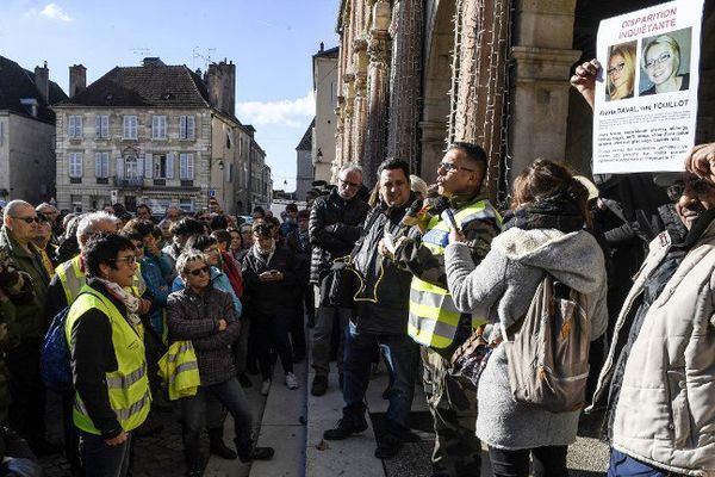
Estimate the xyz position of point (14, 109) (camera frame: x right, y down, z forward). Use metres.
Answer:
(-29.49, -11.13, 48.56)

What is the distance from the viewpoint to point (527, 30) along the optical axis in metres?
5.22

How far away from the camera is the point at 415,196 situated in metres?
4.41

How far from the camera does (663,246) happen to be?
2.29 m

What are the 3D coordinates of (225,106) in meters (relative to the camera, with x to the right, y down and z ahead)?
(-12.14, -12.14, 52.00)

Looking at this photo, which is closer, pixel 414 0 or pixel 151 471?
pixel 151 471

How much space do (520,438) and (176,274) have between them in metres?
3.34

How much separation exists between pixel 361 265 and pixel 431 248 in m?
1.11

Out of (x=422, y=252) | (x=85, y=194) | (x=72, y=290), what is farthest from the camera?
(x=85, y=194)

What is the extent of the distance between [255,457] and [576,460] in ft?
7.72

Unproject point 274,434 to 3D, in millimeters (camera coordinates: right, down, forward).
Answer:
(-730, 1728, 4973)

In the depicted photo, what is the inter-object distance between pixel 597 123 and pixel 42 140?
5865cm

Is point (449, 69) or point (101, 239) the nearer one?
point (101, 239)

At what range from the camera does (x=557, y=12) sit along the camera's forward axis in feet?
17.1

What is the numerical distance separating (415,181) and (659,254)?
8.82 ft

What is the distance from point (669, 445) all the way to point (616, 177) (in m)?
2.04

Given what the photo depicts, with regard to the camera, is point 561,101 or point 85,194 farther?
point 85,194

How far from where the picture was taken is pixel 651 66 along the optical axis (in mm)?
2684

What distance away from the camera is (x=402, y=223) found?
11.3 feet

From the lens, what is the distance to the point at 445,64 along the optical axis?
895 centimetres

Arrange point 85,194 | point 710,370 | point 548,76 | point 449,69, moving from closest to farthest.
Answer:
1. point 710,370
2. point 548,76
3. point 449,69
4. point 85,194

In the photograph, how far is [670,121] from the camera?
102 inches

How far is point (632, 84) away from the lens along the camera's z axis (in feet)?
9.12
